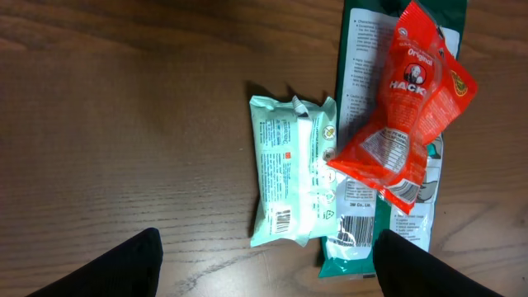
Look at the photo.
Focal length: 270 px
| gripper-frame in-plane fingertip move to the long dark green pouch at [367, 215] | Right: 10.1 cm; down: 10.4 cm. |
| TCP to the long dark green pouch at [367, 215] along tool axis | 13.8 cm. |
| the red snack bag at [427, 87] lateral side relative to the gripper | Right. |
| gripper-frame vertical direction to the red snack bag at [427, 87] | Up. |
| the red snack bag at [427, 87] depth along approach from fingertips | 14.1 cm. |
